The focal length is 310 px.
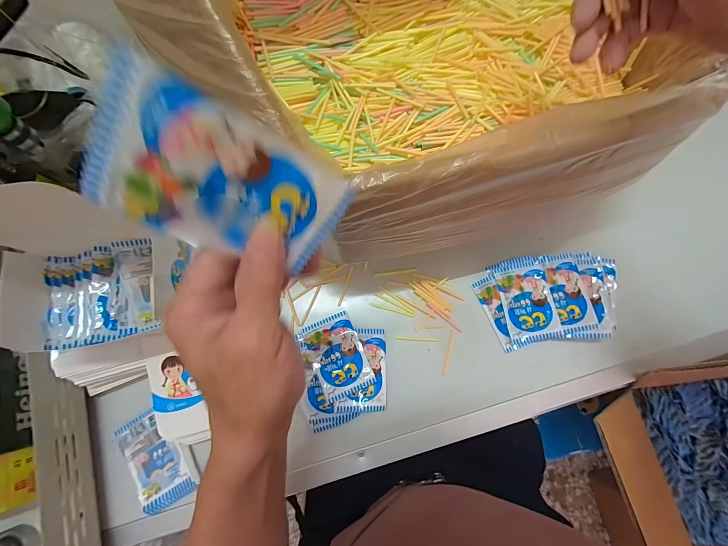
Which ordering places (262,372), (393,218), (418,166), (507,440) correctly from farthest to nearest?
(507,440), (393,218), (418,166), (262,372)

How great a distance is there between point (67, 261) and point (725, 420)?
0.923 metres

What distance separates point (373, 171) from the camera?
0.778 ft

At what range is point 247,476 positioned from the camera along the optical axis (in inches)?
7.30

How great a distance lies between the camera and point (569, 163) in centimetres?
26.5

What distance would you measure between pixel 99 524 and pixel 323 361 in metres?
0.304

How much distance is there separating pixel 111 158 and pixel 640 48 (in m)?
0.482

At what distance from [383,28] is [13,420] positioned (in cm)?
61.6

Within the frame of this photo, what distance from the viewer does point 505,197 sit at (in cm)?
28.1

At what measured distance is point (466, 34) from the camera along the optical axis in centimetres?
35.6

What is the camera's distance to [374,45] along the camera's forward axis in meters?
0.375

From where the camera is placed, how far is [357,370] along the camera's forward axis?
0.396 metres

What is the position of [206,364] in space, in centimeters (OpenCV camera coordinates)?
(-8.1, 4.7, 15.8)

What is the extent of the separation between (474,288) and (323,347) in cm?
22.7

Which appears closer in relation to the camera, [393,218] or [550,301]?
[393,218]

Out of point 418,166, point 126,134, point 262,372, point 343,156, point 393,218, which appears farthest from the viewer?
point 343,156

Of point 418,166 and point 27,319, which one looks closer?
point 418,166

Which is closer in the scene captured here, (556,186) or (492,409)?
(556,186)

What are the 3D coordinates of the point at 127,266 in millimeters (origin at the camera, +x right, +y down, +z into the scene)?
(-247, -7, 323)

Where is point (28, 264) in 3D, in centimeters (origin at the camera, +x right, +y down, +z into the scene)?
(-34.2, -0.9, 31.4)

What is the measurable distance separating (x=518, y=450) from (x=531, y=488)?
50 millimetres

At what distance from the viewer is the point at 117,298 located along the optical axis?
32.8cm

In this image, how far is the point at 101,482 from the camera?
37.2cm
